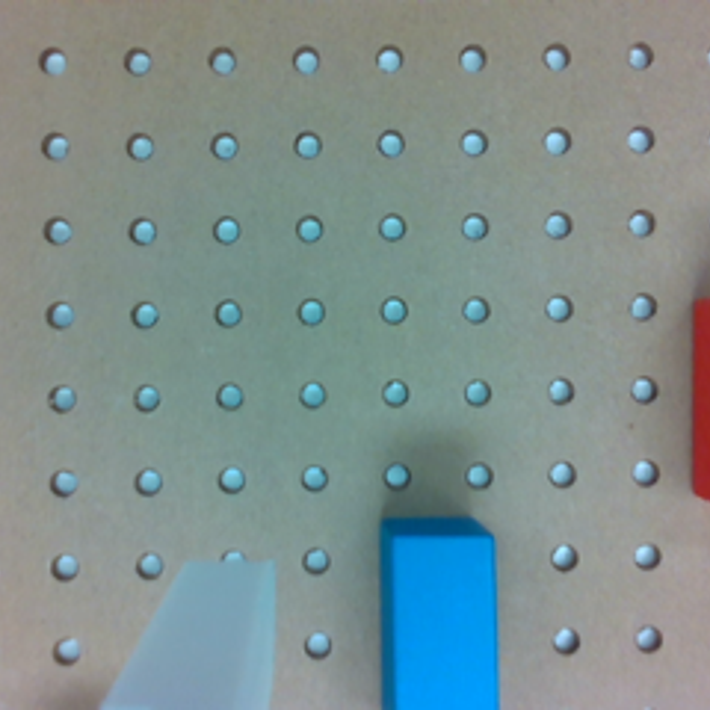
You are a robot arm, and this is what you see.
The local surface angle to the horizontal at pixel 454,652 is 2°.
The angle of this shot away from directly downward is 3°.
